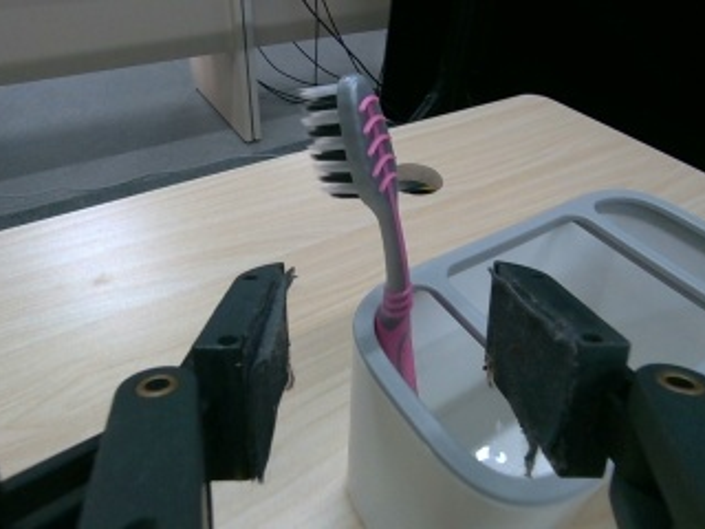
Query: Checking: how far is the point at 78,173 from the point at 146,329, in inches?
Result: 57.6 inches or so.
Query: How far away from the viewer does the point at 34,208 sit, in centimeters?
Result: Approximately 134.6 centimeters.
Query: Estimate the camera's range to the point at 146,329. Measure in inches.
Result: The point at 146,329 sits about 10.7 inches away.
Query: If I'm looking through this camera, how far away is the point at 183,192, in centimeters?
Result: I'd say 37.6 centimeters.
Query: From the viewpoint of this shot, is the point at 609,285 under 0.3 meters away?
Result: Yes
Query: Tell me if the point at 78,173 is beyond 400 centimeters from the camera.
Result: No
